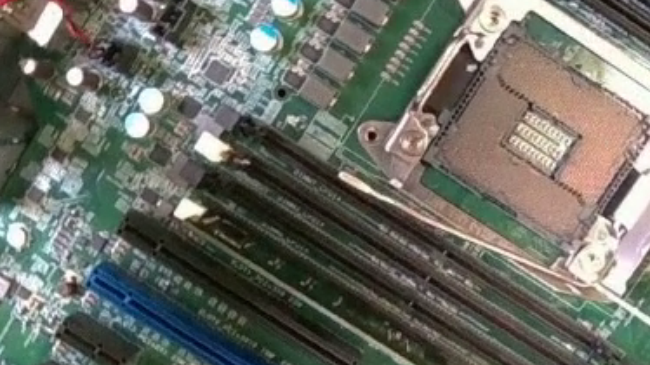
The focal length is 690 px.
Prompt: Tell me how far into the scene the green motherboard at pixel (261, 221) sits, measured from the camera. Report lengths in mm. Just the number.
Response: 225

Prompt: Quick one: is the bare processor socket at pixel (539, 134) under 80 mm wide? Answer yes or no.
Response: yes

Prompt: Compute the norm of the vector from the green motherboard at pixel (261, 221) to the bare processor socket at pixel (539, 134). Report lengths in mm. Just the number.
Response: 95

